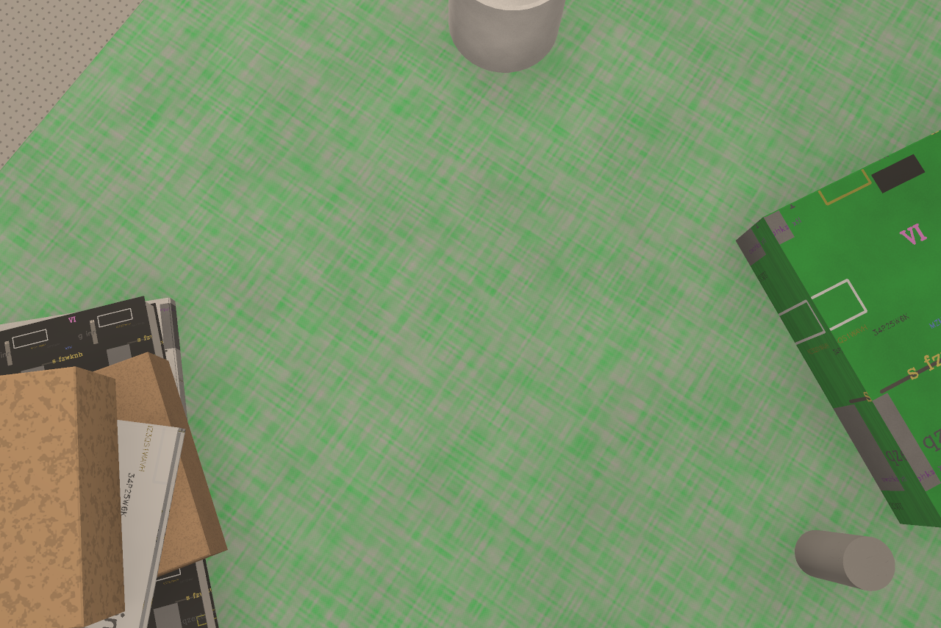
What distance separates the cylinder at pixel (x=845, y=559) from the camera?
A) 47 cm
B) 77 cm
A
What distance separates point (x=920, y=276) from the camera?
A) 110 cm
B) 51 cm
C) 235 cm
B
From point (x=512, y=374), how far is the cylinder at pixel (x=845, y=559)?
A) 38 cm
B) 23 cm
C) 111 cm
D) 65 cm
B
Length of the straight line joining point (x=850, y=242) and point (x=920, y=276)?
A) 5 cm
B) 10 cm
A
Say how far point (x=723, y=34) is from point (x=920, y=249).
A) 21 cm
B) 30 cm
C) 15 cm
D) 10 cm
A
